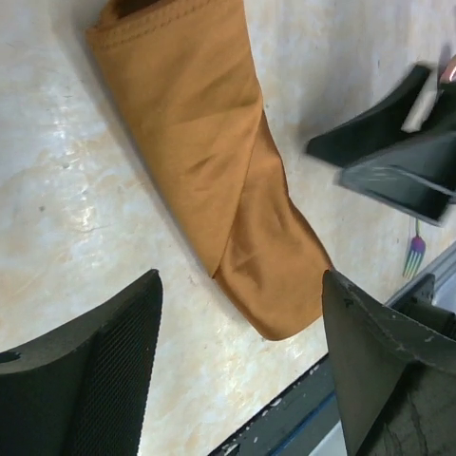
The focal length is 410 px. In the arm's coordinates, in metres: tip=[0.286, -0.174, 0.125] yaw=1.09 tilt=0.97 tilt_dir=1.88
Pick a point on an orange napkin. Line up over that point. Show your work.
Orange napkin: at (169, 45)
Going straight down, the gripper lands at: (99, 228)
Gap right in the picture: about 0.019 m
Gap up in the picture: about 0.090 m
Picture right, in the arm's axes = (cos(yaw), sin(yaw)) = (cos(1.09), sin(1.09)) = (0.462, 0.887)
Picture up, in the arm's axes = (-sin(yaw), cos(yaw)) = (-0.887, 0.462)
Move = gap right * picture right + gap up * picture up = 0.019 * (0.462, 0.887) + 0.090 * (-0.887, 0.462) = (-0.071, 0.058) m
New position = tip + move = (0.286, -0.174) + (-0.071, 0.058) = (0.215, -0.116) m
Length of the move = sqrt((-0.071)^2 + 0.058^2) = 0.092 m
Lined up before the move (within 0.02 m)? 0.092 >= 0.02, so no
